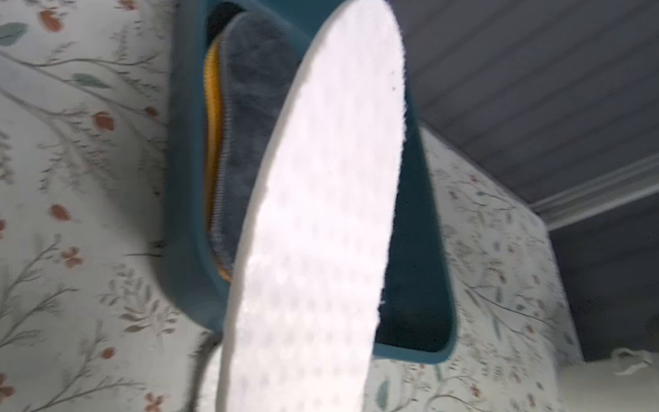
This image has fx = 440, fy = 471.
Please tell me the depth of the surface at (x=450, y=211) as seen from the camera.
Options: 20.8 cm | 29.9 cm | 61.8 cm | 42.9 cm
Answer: 61.8 cm
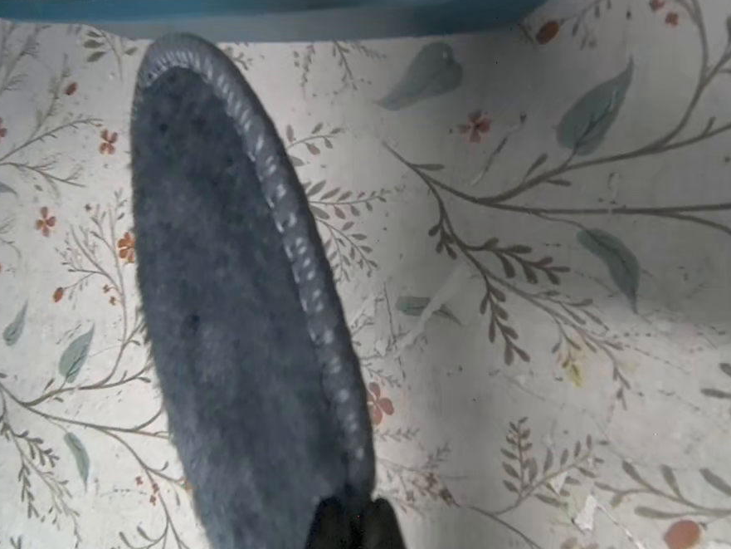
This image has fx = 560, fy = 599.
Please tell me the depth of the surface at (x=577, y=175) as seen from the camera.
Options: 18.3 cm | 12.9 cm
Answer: 18.3 cm
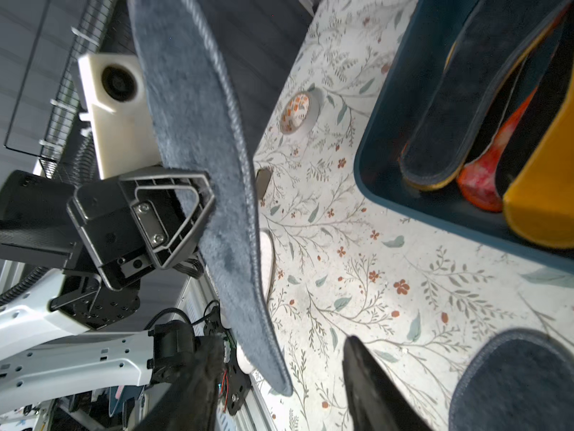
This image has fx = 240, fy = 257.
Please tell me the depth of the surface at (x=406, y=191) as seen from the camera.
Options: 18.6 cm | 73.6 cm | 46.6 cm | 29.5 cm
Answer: 29.5 cm
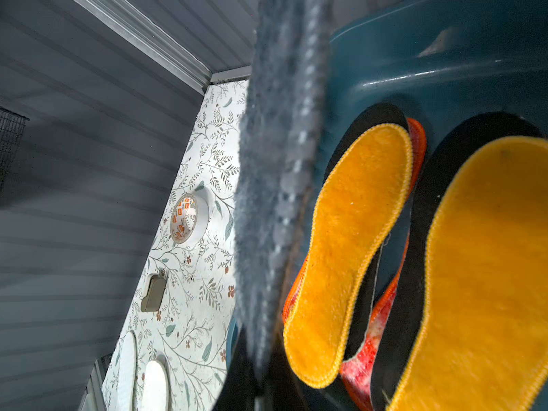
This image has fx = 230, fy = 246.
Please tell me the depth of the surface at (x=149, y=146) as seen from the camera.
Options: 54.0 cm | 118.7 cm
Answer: 54.0 cm
